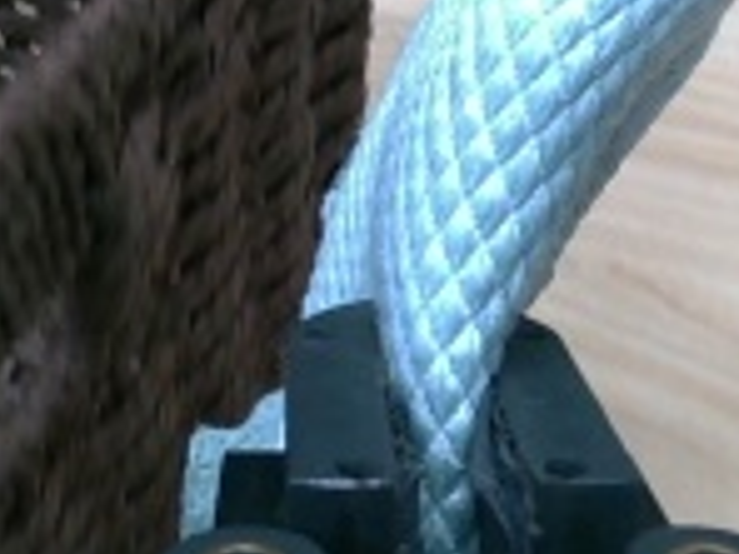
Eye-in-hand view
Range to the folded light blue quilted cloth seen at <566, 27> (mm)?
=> 91
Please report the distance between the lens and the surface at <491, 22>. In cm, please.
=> 9.4
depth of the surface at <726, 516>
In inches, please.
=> 8.5
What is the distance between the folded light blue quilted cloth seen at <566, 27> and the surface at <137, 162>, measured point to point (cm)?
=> 5.6
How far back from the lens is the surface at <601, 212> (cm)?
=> 26.9
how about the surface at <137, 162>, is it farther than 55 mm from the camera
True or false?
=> true
